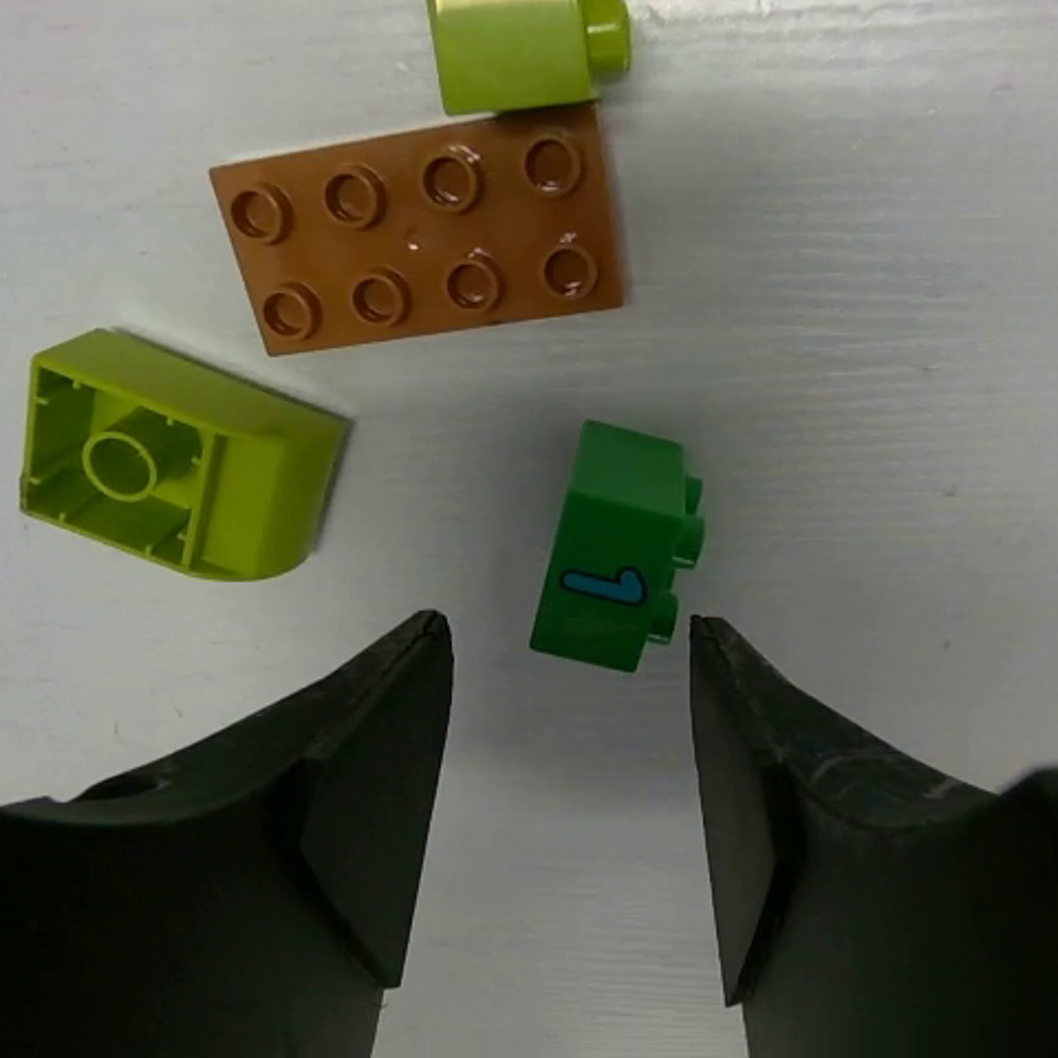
- Counting pixel columns from the left edge, does the green brick at (631,523) sit in a higher-numbered column than the yellow-green lego at (162,457)?
1: no
2: yes
- 2
- Would choosing the yellow-green lego at (162,457) be an error if the request was for whichever of the yellow-green lego at (162,457) and the green brick at (631,523) is further left in the image?
1: no
2: yes
- 1
